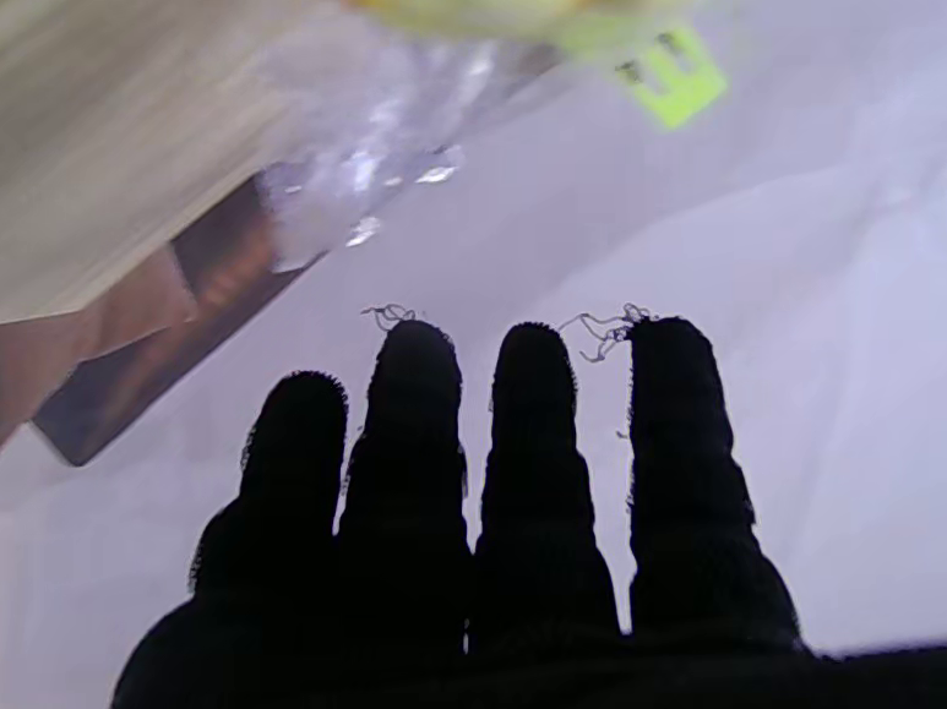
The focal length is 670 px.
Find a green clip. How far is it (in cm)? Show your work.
Pixel: (674, 77)
Opposite edges: (640, 103), (707, 52)
Size in pixels = sqrt((707 - 640)^2 + (103 - 52)^2) = 84 px
True size: about 4.5 cm
Distance = focal length * true size / size in pixels = 670 * 4.5 / 84 = 35.9 cm
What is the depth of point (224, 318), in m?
0.393
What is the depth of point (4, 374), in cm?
39.9
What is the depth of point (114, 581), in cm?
40.7
